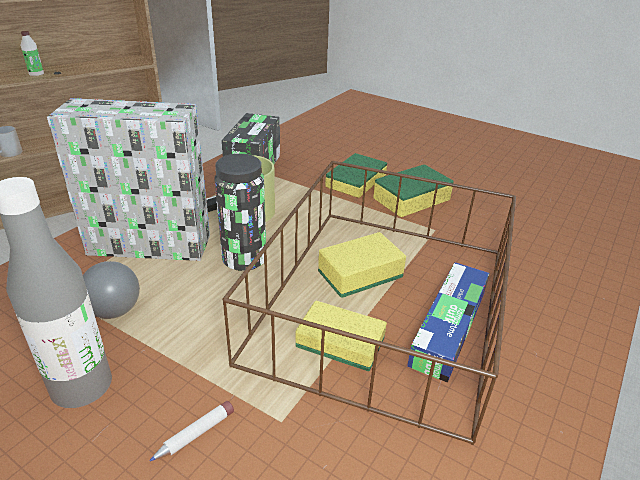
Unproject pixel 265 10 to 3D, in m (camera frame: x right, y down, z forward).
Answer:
(-0.415, -1.748, 3.937)

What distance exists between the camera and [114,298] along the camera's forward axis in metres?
0.57

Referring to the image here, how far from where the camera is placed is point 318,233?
30.02 inches

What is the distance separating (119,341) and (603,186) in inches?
32.95

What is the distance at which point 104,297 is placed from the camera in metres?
0.57

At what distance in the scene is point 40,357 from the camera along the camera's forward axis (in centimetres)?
46.8

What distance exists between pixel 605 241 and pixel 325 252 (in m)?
0.44

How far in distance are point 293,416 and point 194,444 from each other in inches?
3.78

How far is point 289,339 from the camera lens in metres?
0.59

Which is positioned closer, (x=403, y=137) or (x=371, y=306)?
(x=371, y=306)

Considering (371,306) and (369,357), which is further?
(371,306)

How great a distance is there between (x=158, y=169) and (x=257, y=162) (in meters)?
0.12

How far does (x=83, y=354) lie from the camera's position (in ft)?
1.58

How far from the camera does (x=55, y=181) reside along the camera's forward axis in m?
2.60

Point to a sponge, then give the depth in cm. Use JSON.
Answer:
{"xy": [339, 344], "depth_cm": 55.3}

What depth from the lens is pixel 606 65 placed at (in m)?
2.51

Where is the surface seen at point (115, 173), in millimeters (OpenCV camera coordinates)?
(-251, -82, 634)

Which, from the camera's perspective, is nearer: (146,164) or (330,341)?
(330,341)
